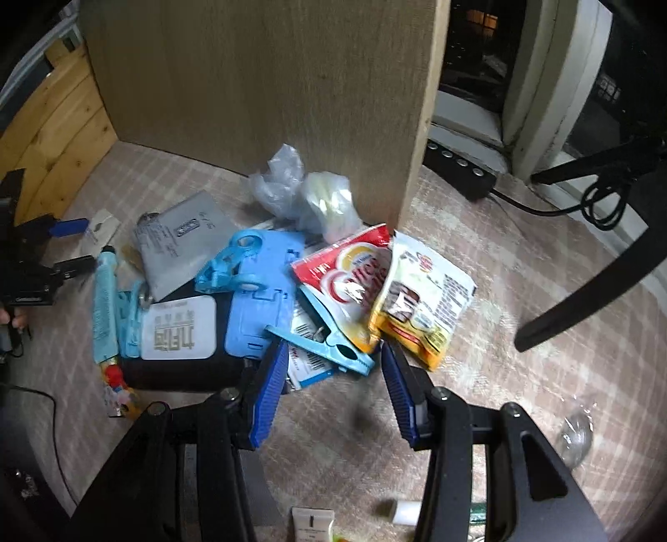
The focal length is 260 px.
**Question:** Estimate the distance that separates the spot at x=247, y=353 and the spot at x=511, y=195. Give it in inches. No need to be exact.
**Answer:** 8 inches

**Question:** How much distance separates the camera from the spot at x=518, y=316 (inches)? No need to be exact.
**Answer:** 5 inches

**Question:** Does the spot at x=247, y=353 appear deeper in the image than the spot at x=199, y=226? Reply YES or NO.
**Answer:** NO

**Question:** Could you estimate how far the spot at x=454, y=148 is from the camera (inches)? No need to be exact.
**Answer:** 7 inches

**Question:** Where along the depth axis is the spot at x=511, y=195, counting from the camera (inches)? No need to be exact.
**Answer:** 6 inches

